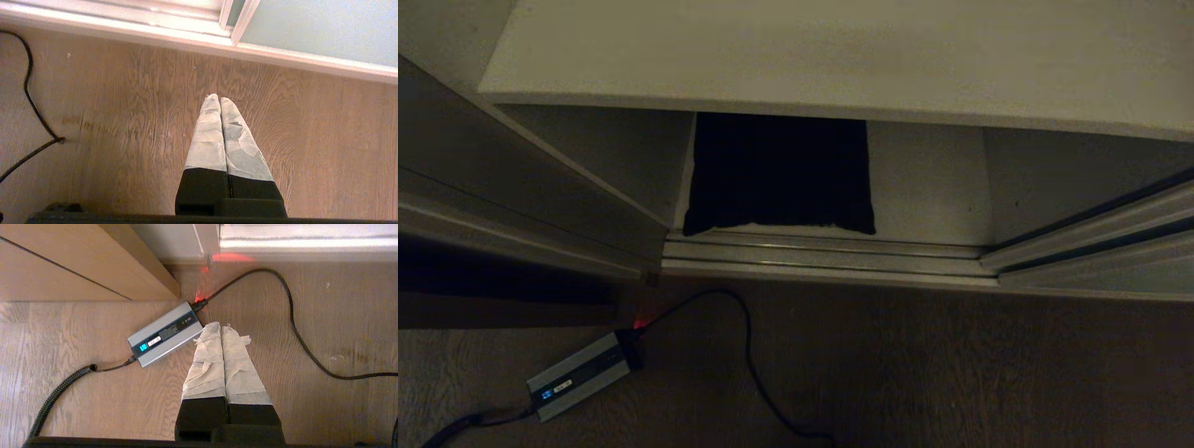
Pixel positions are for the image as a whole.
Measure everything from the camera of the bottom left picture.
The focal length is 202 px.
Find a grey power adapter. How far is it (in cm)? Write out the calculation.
Pixel: (164, 339)
Opposite edges: (133, 354), (196, 315)
Apparent span = √((196 - 133)² + (354 - 315)²) = 74 px
Actual span ≈ 22.3 cm
Depth = focal length · actual span / apparent span = 202 · 22.3 / 74 = 60.9 cm
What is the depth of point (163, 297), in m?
0.611
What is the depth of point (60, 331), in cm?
70.9
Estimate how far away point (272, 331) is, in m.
0.601
